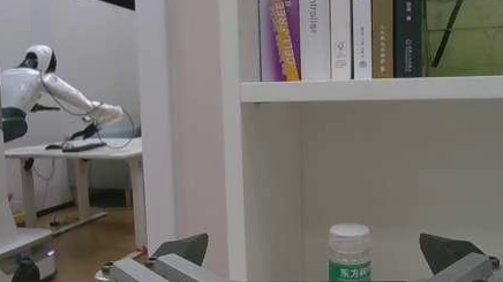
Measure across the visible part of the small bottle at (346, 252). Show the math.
True span ~ 3.8 cm
Edges: (329, 252), (369, 252)
Span in pixels = 369 - 329 = 40 px
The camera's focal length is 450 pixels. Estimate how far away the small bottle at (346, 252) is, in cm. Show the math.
Distance = focal length * true span / span in pixels = 450 * 3.8 / 40 = 42.8 cm
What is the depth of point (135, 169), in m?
2.88
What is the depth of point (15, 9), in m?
3.86
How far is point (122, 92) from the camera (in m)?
5.03
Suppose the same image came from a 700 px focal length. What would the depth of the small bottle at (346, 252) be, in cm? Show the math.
Distance = focal length * true span / span in pixels = 700 * 3.8 / 40 = 66.5 cm
